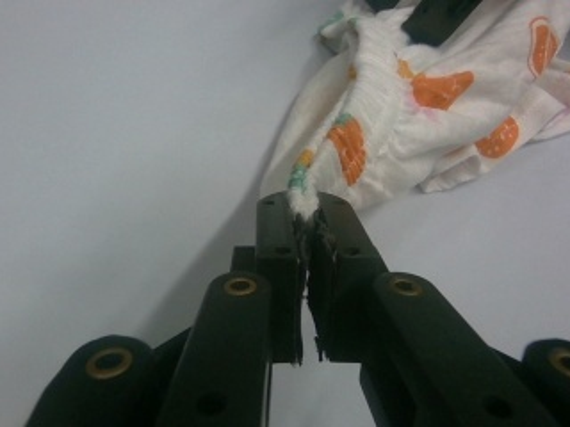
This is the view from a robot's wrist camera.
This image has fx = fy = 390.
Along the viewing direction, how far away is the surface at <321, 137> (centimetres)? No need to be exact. 12 cm
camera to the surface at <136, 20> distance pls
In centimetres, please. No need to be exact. 20 cm
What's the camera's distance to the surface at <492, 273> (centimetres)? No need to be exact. 16 cm
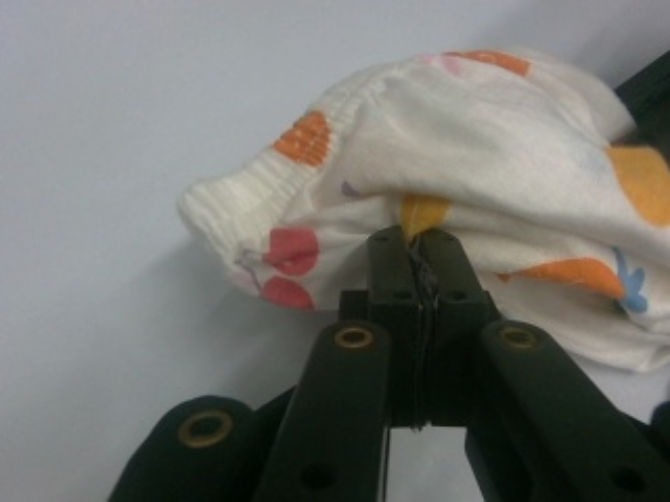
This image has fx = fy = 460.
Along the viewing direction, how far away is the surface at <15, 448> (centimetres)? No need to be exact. 12 cm
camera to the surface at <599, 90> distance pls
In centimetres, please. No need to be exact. 11 cm
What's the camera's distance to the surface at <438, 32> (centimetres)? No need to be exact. 19 cm
